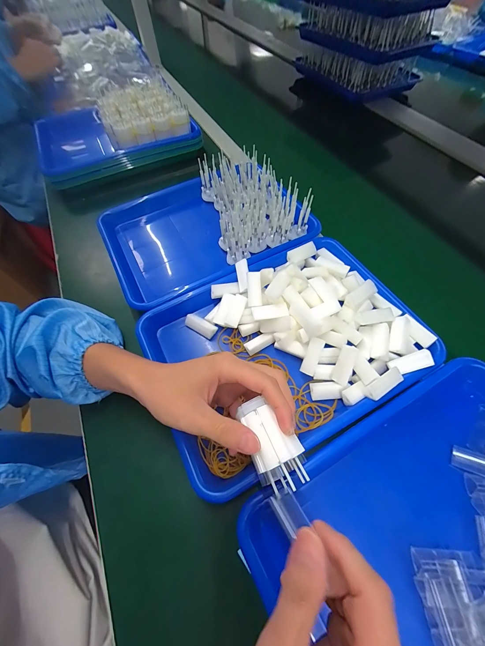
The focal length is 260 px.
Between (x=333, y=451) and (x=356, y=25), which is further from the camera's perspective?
(x=356, y=25)

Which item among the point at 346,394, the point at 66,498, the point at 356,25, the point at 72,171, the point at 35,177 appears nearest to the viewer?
the point at 346,394

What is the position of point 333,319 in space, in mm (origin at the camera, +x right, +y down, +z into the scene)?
(116, -5, 337)

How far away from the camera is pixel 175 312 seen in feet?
1.237

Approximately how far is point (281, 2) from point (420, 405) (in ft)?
7.935

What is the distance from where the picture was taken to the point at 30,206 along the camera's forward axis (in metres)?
0.963

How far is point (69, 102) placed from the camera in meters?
0.712

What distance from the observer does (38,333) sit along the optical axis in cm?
28.2

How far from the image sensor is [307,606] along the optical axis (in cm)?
13.3

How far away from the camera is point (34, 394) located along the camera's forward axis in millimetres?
334

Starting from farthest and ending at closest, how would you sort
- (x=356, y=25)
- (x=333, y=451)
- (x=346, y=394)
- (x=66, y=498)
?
(x=356, y=25), (x=66, y=498), (x=346, y=394), (x=333, y=451)

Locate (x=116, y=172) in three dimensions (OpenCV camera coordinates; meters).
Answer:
(-0.269, -0.323, 0.562)

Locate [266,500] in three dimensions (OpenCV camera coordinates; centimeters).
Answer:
(2.3, 16.9, 25.0)

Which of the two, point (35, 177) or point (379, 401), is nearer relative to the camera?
point (379, 401)

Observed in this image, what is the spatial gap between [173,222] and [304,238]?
0.819ft

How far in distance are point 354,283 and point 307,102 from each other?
91.0cm

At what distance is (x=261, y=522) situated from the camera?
0.244m

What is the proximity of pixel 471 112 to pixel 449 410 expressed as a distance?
68.27 inches

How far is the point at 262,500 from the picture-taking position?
25.0 cm

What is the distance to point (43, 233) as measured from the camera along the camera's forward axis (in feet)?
4.371

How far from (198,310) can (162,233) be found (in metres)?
0.198

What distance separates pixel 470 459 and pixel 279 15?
2500 mm

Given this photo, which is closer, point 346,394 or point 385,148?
point 346,394
